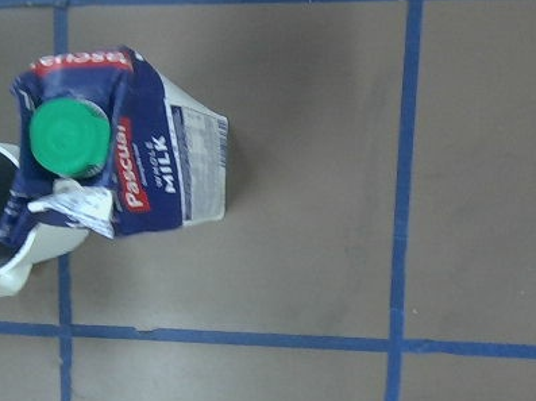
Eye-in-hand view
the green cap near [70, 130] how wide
3.4 cm.
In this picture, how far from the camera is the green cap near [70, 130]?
25.3 cm.
